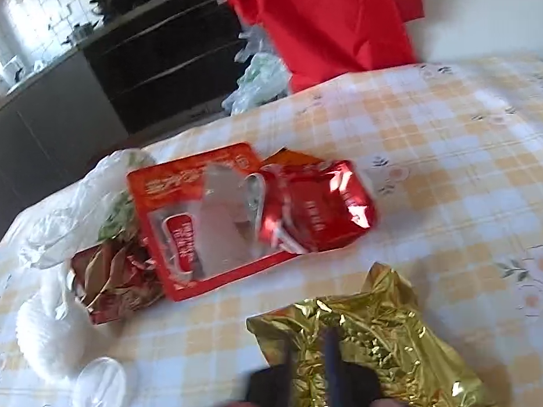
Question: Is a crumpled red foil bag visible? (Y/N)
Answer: Y.

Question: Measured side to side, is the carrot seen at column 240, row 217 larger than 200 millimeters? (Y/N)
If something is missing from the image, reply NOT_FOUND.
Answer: NOT_FOUND

